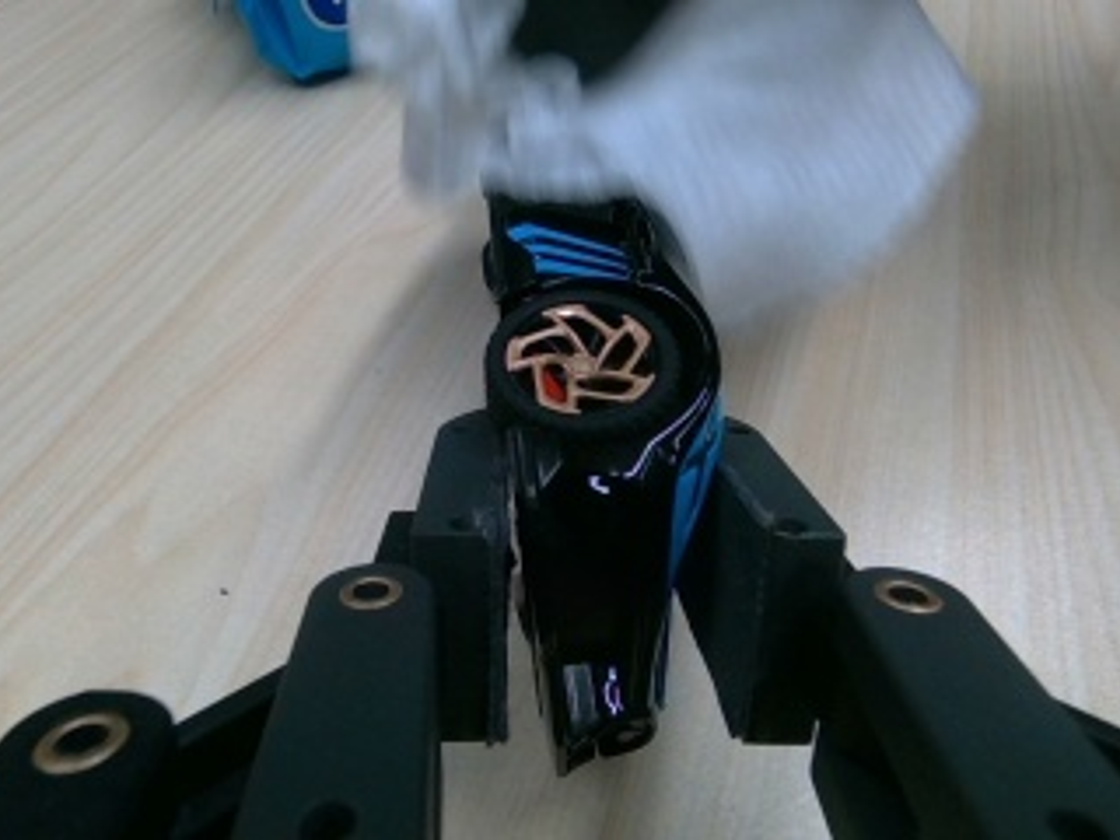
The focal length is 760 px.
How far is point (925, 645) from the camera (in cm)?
6.2
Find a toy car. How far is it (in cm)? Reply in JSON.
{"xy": [603, 502], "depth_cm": 7.2}
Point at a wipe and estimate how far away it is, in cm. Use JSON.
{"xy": [778, 117], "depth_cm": 11.7}
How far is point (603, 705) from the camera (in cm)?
8.0
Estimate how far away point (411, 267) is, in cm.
19.8
